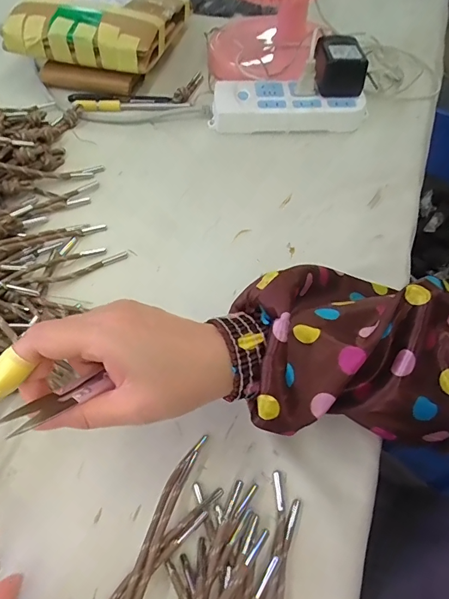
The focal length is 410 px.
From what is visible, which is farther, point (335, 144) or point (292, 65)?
point (292, 65)

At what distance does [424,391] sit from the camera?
26.2cm

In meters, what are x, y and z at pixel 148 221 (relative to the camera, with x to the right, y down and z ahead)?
(-0.077, -0.078, 0.416)

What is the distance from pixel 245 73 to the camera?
0.557m

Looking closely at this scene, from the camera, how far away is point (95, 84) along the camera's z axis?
542 millimetres

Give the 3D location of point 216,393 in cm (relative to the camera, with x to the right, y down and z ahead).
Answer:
(-0.5, 5.3, 23.7)

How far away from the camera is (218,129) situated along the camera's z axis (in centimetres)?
51.3

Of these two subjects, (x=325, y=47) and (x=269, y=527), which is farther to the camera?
(x=325, y=47)

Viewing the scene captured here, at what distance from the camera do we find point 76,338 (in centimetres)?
21.1

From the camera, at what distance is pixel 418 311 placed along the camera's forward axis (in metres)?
0.269

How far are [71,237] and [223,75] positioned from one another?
36.3 cm

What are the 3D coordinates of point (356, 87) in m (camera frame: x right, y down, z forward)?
(0.160, -0.257, 0.503)

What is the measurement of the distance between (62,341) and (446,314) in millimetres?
245

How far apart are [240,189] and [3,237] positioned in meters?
0.232

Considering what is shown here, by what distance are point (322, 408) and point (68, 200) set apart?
330mm

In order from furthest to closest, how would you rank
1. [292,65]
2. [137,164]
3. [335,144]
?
1. [292,65]
2. [335,144]
3. [137,164]

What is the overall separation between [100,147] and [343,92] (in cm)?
30.2

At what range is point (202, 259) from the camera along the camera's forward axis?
39.5cm

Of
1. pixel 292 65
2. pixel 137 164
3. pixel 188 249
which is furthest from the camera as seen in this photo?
pixel 292 65

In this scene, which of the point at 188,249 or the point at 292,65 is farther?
the point at 292,65

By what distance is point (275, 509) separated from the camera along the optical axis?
27.1 cm

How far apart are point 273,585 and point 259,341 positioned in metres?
0.140

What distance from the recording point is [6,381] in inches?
8.33
